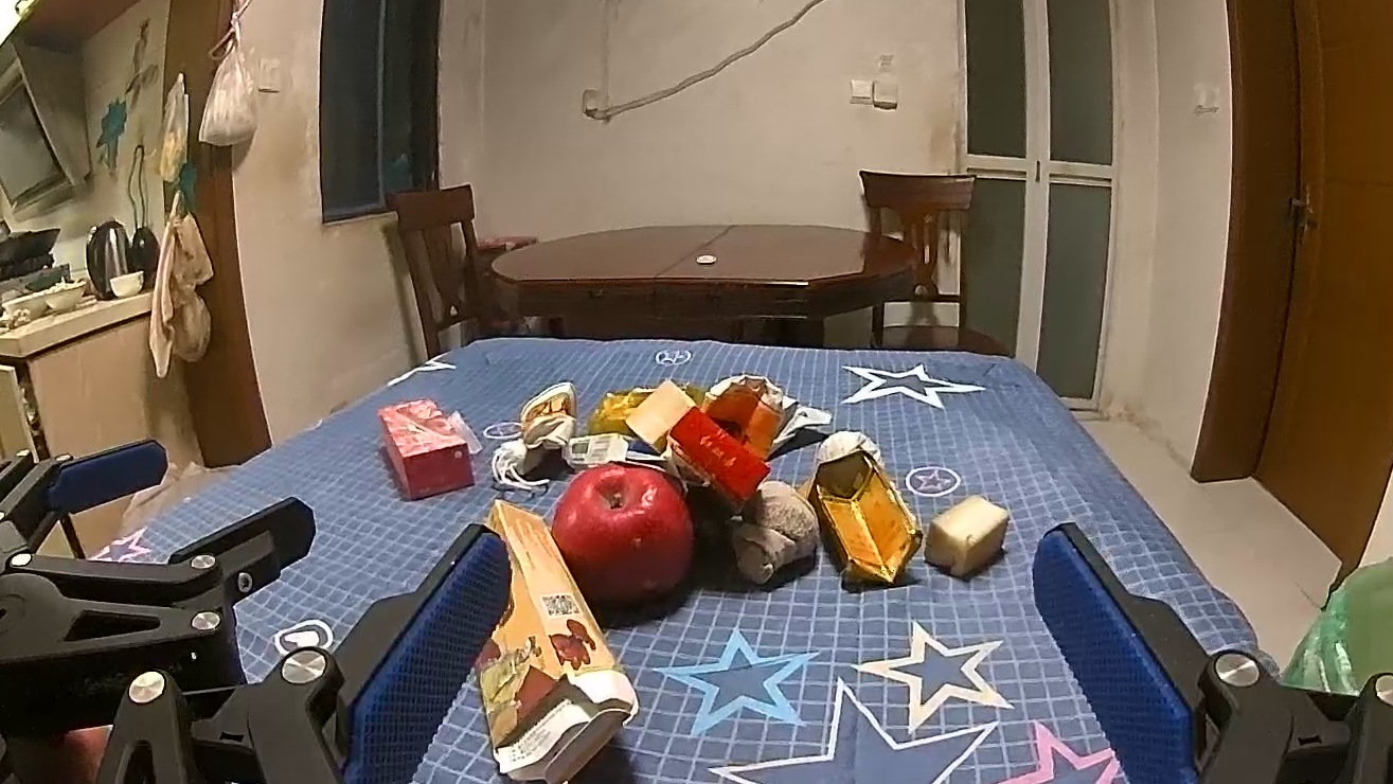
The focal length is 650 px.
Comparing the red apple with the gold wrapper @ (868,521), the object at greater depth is the gold wrapper.
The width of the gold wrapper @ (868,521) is 45 mm.
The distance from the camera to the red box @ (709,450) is 320 mm.
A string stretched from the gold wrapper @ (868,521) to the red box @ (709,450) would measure 103 mm.
